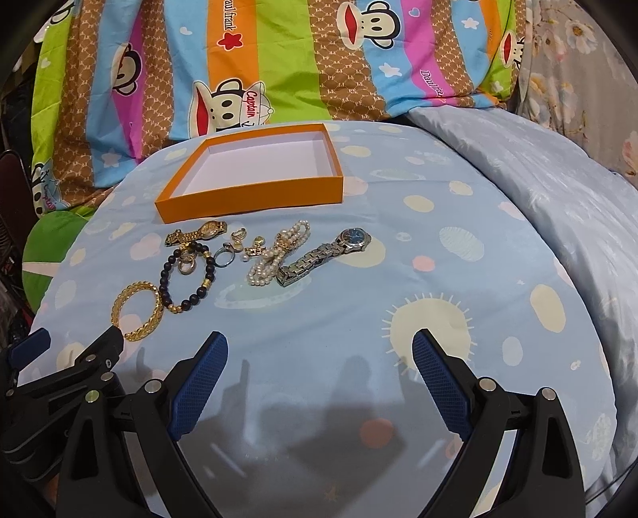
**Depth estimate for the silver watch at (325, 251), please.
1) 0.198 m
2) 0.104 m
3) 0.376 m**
1

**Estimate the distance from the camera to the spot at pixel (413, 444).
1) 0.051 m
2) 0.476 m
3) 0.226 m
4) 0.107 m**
4

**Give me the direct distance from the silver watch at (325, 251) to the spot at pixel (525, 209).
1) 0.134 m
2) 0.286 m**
2

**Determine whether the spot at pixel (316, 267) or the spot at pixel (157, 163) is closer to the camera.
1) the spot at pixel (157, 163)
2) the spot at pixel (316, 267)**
2

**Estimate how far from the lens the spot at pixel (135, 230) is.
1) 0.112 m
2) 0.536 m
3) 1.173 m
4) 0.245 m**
4

